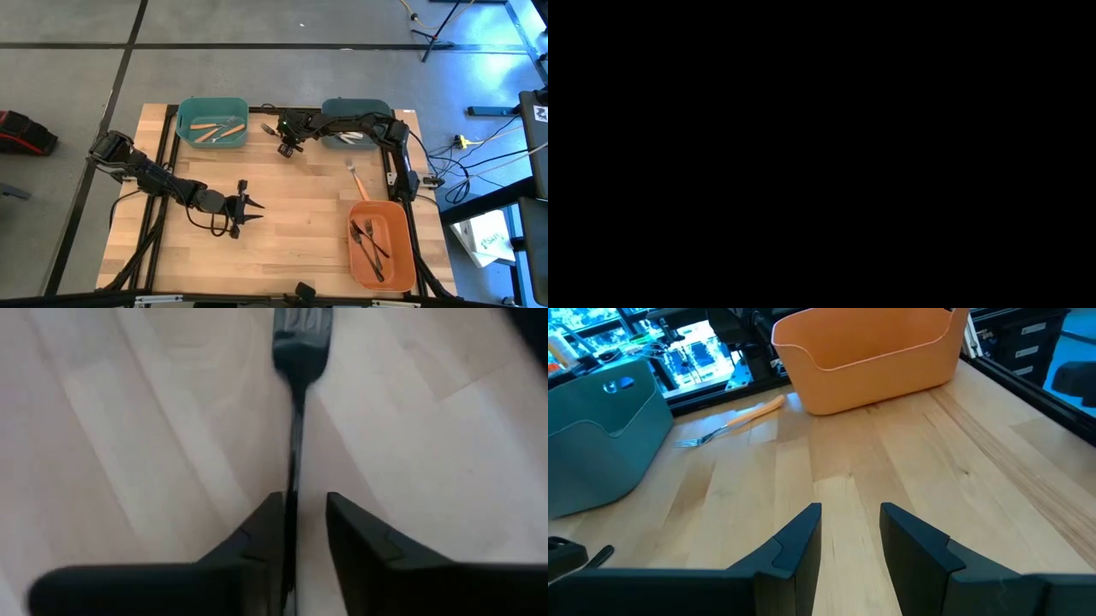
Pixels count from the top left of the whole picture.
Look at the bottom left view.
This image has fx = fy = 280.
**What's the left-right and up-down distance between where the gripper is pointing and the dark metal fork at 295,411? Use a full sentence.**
Lining the jaws up with the dark metal fork at 295,411 requires a translation of 0.001 m left and 0.034 m up.

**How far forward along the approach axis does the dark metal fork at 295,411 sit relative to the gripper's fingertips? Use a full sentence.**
The fingertips would draw level with the dark metal fork at 295,411 after a forward move of 0.022 m.

